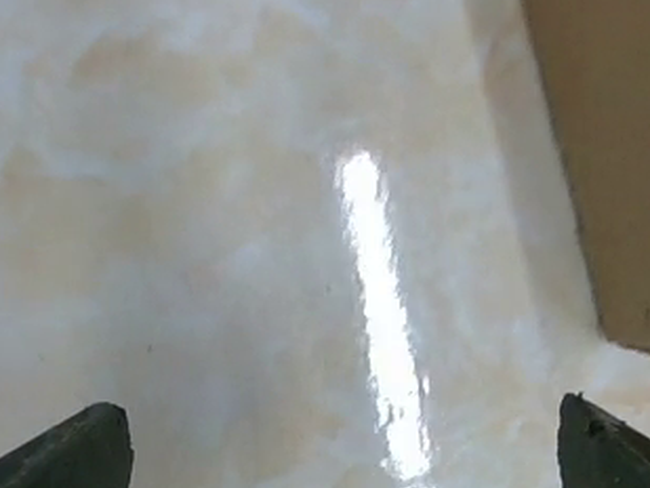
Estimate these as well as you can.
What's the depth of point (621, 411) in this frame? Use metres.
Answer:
Approx. 0.238 m.
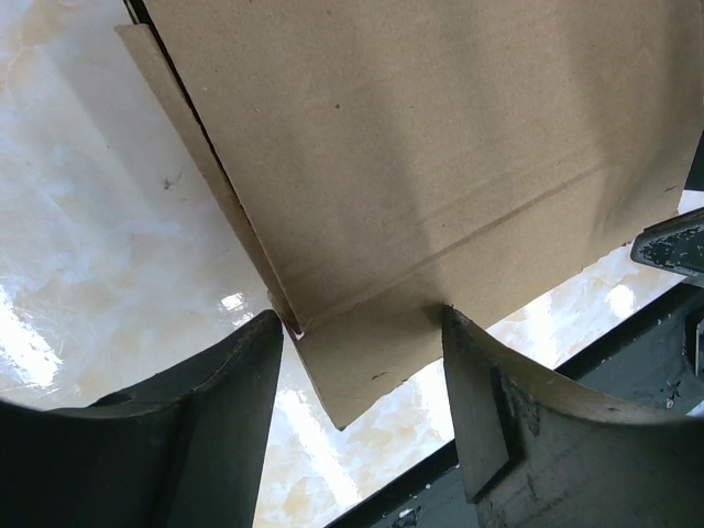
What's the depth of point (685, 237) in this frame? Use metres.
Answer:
Approx. 0.145 m.
